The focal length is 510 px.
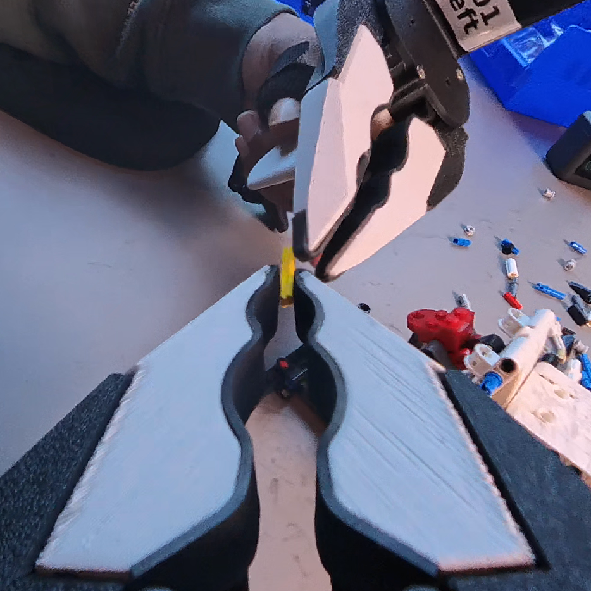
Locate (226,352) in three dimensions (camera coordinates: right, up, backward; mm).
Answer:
(-14, -12, -100)

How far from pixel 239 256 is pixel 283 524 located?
15.0 cm

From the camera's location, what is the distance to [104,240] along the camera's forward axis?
0.266m

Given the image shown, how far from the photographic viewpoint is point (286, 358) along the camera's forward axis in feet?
0.778

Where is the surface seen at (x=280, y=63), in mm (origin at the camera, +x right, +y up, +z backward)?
(-6, 95, -218)

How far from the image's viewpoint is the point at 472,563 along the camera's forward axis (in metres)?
0.062

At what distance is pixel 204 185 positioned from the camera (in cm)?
32.5

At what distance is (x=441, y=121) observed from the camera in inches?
9.19

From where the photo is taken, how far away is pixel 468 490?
0.237 ft

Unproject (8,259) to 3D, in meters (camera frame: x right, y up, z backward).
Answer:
(-0.134, 0.016, -0.238)

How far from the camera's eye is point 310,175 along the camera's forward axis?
0.167 meters

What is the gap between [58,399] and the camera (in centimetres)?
20.3

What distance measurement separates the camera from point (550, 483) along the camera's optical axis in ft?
0.241
